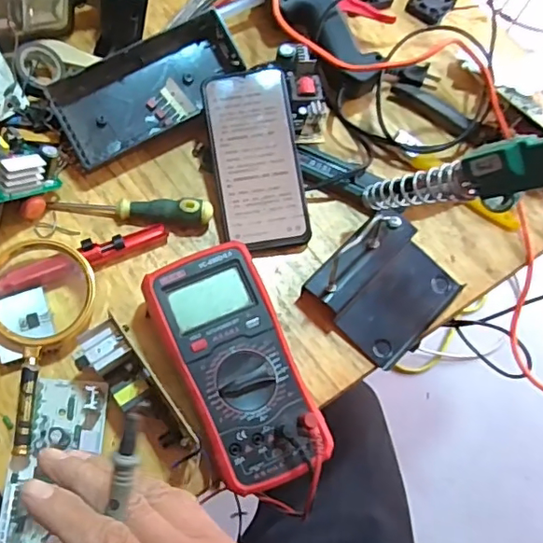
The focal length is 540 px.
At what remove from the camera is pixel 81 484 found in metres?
0.256

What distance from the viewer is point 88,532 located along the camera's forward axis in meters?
0.223

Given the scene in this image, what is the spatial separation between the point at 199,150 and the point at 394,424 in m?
0.710

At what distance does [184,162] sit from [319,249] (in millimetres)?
152

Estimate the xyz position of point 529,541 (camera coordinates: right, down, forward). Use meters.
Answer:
(0.423, 0.458, 0.987)

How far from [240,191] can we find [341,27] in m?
0.196

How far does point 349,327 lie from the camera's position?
1.578 ft

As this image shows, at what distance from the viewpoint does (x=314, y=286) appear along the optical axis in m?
0.464

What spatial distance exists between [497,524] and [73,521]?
95.1cm

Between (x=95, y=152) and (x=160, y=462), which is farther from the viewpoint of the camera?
(x=95, y=152)

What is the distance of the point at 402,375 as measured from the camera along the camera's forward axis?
3.465ft

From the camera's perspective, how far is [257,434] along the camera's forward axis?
40.2cm

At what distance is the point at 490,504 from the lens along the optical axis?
0.996 metres

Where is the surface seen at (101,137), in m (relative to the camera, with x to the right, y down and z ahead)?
(-0.164, -0.127, 0.498)

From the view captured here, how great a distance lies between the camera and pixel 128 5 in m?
0.498

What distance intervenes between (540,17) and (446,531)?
1036mm

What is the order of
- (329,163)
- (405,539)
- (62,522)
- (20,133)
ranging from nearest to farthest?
(62,522) → (20,133) → (329,163) → (405,539)

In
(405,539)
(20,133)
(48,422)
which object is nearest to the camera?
(48,422)

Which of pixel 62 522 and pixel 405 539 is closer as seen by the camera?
pixel 62 522

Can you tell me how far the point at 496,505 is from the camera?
39.29 inches

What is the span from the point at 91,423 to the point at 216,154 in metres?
0.258

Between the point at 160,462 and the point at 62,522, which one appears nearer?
the point at 62,522

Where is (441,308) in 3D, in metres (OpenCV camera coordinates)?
(0.143, 0.033, 0.503)
